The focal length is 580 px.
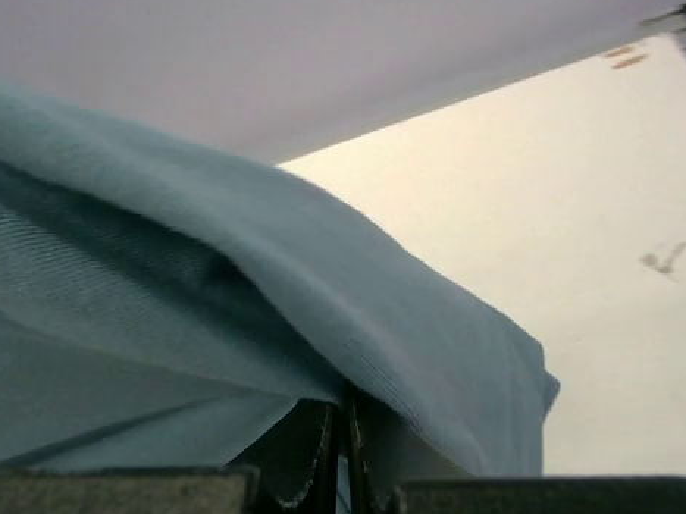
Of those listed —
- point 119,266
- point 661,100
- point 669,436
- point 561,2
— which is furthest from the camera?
point 561,2

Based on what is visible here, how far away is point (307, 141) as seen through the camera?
2.258 ft

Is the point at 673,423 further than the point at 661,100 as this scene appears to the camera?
No

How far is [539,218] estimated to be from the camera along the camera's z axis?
50.5cm

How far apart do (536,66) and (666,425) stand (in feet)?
1.334

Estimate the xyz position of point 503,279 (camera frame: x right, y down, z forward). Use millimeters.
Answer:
(134, 19, 483)

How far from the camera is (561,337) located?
43.5 cm

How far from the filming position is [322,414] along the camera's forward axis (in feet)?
0.345

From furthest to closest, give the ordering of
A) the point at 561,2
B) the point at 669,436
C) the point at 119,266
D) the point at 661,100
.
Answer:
the point at 561,2 > the point at 661,100 > the point at 669,436 > the point at 119,266

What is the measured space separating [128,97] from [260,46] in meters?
0.163

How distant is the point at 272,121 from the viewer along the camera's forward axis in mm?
685

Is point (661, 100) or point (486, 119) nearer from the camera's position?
point (661, 100)

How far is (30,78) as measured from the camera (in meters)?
0.629

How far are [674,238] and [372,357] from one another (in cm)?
42.4

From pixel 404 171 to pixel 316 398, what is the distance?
19.79 inches

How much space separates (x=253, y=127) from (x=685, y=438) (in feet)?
1.756

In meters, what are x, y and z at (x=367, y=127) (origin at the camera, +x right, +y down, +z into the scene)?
(0.029, -0.146, 0.665)

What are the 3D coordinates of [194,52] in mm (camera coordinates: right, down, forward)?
(-155, -213, 616)

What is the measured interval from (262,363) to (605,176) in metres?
0.464

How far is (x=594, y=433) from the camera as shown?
0.386m

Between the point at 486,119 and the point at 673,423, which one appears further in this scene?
the point at 486,119

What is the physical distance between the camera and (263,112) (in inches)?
26.61

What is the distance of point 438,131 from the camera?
0.614 meters
